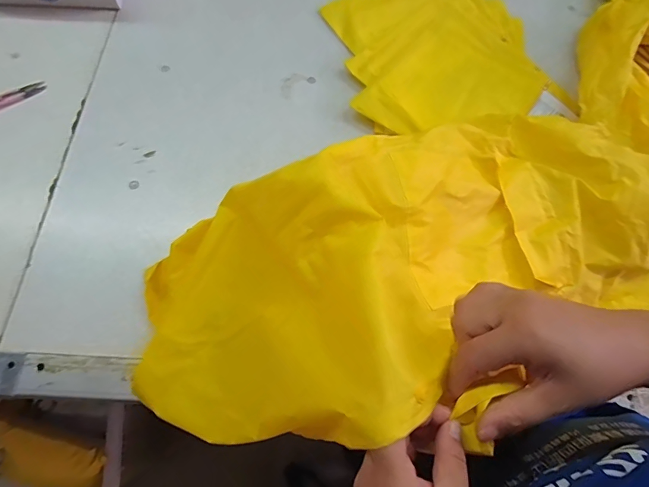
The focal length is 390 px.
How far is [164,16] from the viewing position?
0.70 meters

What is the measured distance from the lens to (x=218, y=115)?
0.63m

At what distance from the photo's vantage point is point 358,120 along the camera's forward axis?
62.0cm

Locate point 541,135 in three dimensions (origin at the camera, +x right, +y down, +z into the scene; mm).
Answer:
(297, -148, 516)

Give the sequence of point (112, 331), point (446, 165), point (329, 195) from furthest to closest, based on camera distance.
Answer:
1. point (112, 331)
2. point (446, 165)
3. point (329, 195)

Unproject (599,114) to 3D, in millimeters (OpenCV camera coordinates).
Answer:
(420, -197, 571)

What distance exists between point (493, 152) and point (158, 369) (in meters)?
0.49

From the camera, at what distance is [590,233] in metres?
0.49

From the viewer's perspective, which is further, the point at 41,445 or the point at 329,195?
the point at 41,445

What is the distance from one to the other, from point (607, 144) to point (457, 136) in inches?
9.11

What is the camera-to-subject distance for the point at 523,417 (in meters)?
0.24

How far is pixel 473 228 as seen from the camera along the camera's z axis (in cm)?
45.0

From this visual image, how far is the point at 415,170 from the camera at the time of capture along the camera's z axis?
0.41 meters

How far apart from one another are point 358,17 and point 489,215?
46.1 cm

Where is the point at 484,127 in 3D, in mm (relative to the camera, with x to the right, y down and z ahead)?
(234, -169, 553)

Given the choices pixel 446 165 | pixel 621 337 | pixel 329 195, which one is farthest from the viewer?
pixel 446 165

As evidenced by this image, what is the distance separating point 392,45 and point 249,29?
258 millimetres

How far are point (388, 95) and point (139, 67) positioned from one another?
414mm

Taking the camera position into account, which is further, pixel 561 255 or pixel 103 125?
pixel 103 125

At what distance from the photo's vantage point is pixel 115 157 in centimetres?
59.4

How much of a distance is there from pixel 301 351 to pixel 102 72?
0.61m

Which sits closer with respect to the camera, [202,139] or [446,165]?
[446,165]

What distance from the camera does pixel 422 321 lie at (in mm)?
342
